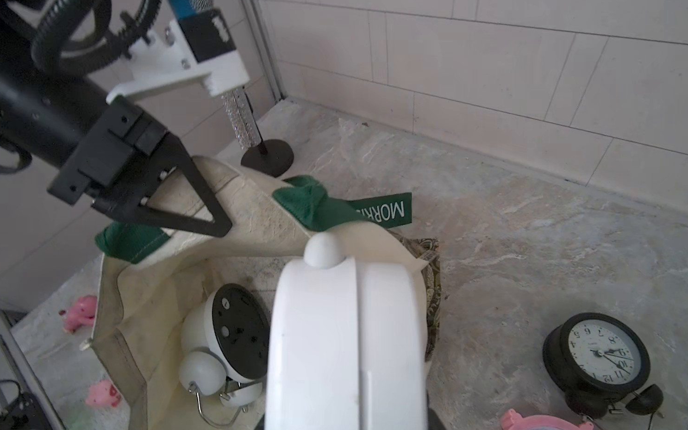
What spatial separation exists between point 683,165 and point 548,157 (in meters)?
0.166

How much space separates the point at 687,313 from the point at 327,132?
64.4 centimetres

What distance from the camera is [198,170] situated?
0.226m

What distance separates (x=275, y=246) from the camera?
0.893 ft

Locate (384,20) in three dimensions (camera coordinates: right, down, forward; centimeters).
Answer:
(7.4, -32.8, 59.7)

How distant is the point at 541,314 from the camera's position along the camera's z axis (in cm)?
39.3

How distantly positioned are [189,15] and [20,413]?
54.5 cm

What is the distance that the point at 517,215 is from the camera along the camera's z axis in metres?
0.493

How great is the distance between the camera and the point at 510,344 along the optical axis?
377mm

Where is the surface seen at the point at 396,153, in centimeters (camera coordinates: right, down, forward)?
(10.4, -11.2, 63.3)

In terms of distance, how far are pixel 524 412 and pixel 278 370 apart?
1.254ft

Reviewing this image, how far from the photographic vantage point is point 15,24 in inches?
7.47

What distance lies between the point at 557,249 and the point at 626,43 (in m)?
0.256

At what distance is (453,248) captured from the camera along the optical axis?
477 millimetres

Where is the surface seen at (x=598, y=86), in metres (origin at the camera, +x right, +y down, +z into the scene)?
(0.359, -0.167, 0.445)

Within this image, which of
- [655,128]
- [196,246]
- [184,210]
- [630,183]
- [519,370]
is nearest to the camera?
[184,210]

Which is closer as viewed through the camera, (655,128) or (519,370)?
(519,370)

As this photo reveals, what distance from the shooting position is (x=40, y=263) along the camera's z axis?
1.981 ft

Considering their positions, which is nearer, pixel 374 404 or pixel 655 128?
pixel 374 404

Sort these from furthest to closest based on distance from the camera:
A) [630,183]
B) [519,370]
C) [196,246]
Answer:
[630,183], [519,370], [196,246]

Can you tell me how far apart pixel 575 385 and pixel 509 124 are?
40.1cm

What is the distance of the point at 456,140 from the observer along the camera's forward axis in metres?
0.642
